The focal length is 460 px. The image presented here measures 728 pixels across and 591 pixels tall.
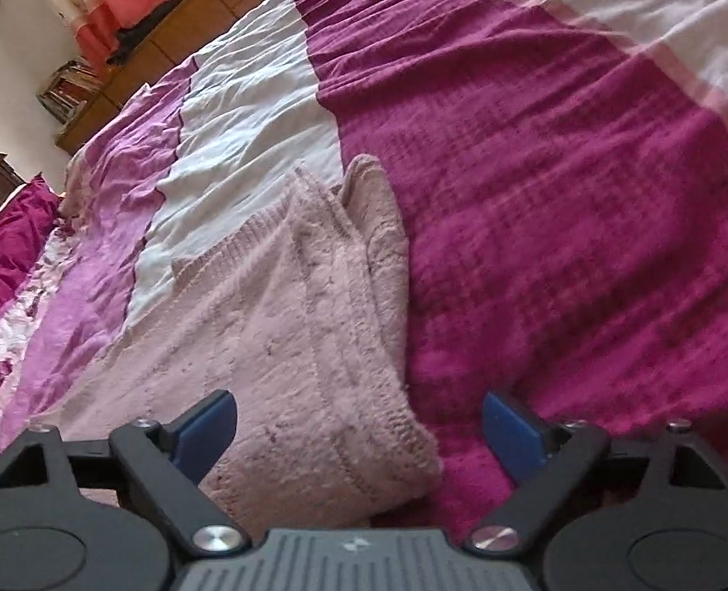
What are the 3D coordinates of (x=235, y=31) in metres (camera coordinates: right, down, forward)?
(-0.301, -0.618, 0.949)

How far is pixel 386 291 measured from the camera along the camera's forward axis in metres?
0.202

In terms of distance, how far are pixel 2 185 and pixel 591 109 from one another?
7.561 feet

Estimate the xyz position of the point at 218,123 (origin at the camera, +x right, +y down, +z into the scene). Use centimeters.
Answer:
(-21.3, -25.3, 63.7)

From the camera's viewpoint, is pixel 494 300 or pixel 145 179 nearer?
pixel 494 300

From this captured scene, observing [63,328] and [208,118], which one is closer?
[63,328]

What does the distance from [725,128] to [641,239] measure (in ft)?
0.215

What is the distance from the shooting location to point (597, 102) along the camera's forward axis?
0.616ft

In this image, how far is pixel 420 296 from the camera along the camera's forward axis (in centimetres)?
20.2

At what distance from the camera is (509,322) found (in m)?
0.164

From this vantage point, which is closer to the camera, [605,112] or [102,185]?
[605,112]

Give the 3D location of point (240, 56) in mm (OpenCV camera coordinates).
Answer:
(-234, -452, 787)

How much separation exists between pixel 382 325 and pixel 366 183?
0.319ft

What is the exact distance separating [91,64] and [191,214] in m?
2.407

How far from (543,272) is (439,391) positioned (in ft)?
0.189

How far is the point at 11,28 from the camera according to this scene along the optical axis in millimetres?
1928

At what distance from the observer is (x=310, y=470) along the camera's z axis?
157 mm

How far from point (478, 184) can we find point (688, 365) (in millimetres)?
133

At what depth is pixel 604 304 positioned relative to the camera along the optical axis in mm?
141

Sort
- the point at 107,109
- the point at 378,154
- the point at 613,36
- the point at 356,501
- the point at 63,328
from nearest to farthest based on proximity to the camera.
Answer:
the point at 356,501 < the point at 613,36 < the point at 378,154 < the point at 63,328 < the point at 107,109

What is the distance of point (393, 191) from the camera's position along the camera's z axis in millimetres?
260

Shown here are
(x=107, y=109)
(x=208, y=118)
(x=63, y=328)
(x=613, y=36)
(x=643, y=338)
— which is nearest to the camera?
(x=643, y=338)

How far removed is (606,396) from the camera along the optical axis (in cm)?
12.2
